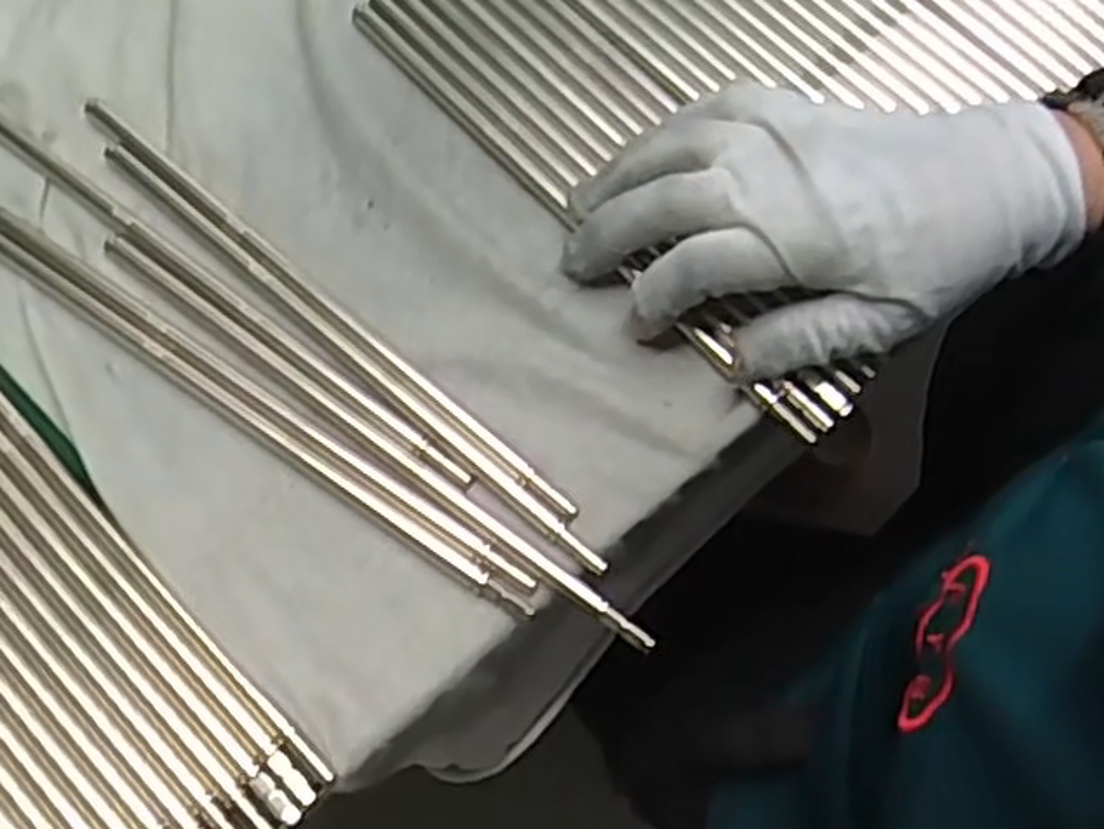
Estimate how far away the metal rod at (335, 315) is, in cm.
37.6
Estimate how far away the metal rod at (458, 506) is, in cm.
36.2
